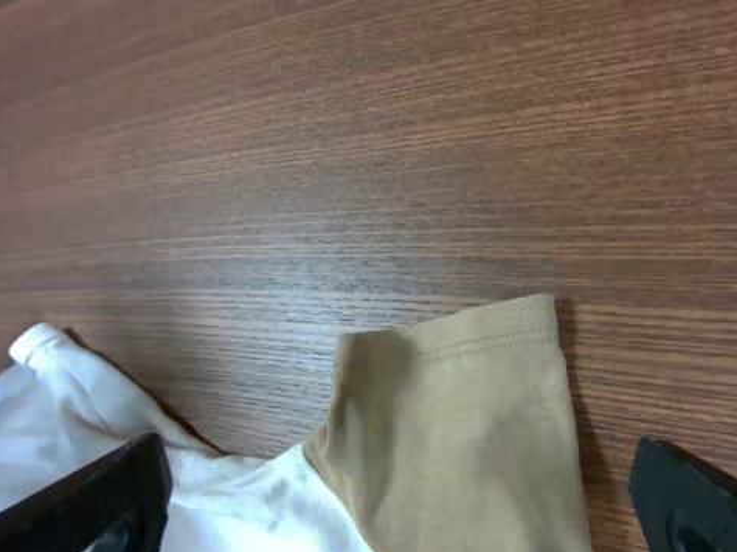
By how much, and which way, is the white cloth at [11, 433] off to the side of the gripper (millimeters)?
left: 189mm
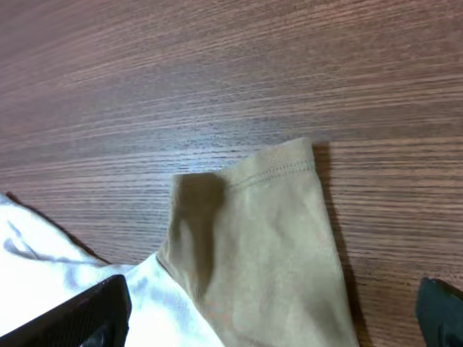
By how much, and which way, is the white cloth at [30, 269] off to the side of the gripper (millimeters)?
left: 156mm
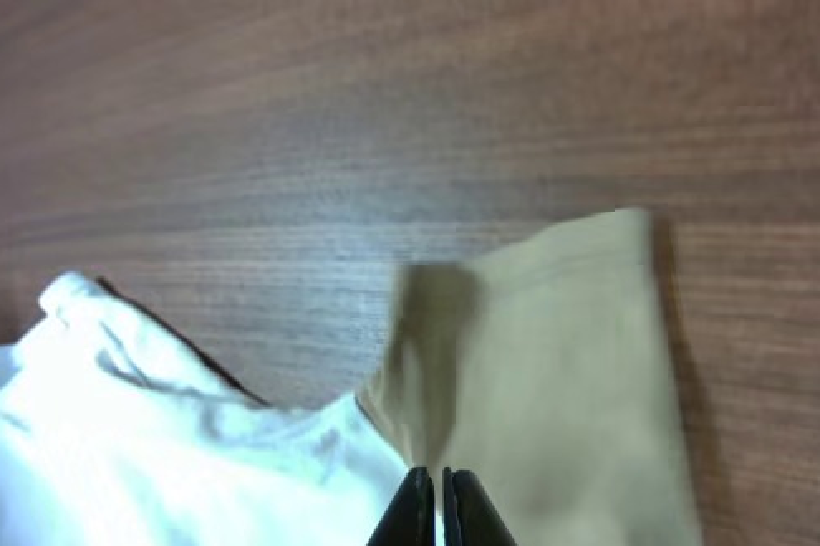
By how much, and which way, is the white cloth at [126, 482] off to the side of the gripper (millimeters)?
left: 128mm
